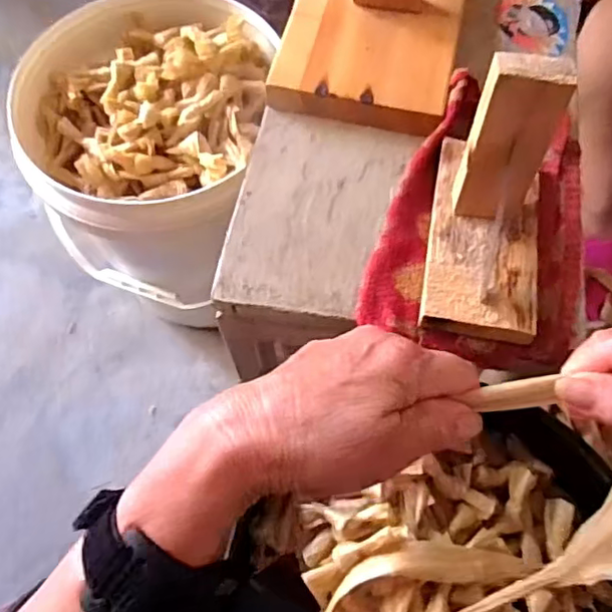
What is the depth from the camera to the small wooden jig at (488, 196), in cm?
37.0
